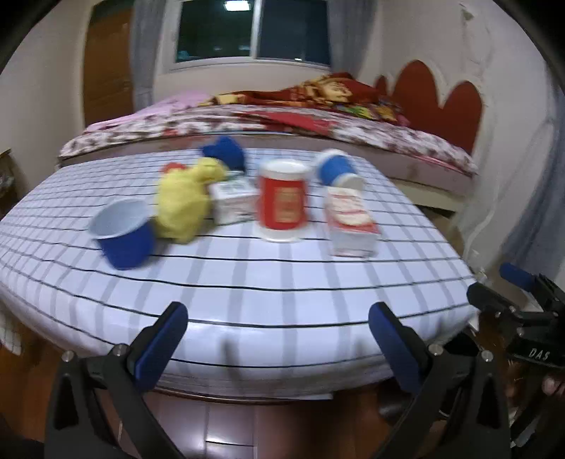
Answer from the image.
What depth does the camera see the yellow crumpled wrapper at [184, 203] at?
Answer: 20.5 cm
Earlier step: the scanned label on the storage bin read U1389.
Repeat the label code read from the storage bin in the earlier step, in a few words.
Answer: U1389
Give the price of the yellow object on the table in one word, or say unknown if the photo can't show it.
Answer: Unknown
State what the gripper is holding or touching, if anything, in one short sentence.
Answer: The gripper is not holding or touching anything.
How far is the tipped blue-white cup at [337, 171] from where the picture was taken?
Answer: 31.2 cm
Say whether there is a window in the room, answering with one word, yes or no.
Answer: Yes
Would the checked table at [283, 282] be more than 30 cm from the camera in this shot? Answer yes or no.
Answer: no
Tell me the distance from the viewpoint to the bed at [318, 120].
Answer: 62.4 cm
